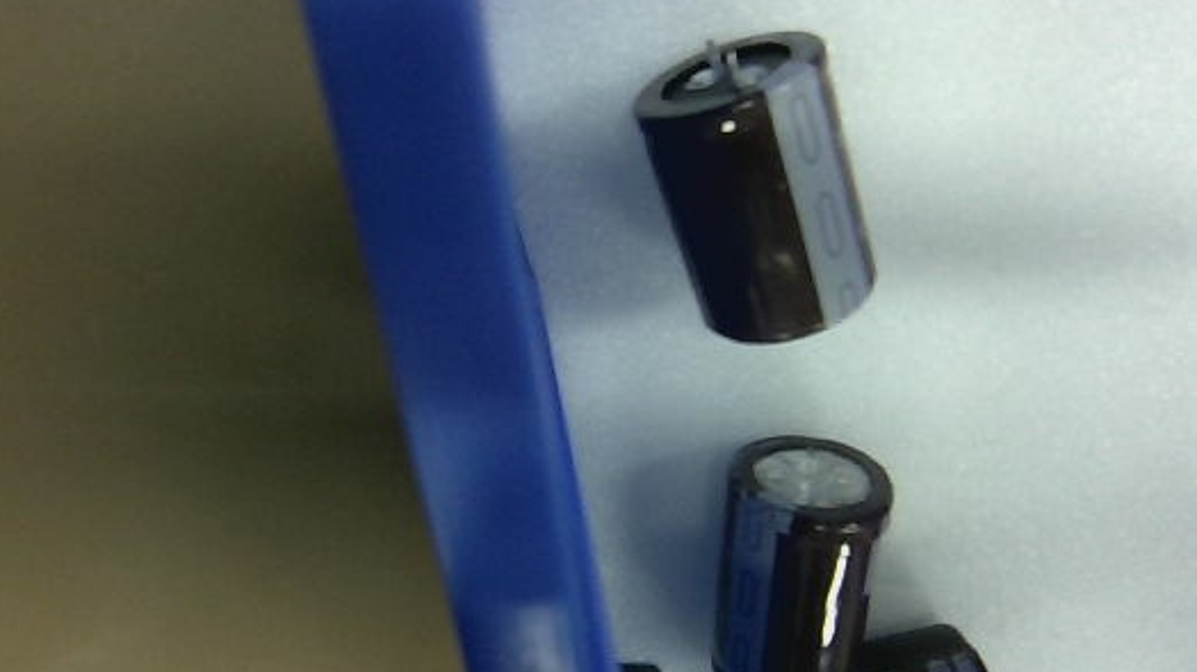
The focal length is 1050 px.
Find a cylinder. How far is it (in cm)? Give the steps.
Location: (742, 128)
Edge pixels: (670, 210), (850, 169)
Size in pixels = √((850 - 670)² + (210 - 169)²) = 185 px
Physical size ≈ 2.9 cm
Distance = focal length · physical size / size in pixels = 1050 · 2.9 / 185 = 16.5 cm
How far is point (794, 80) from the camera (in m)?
0.158
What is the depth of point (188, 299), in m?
0.234
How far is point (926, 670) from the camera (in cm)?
21.8
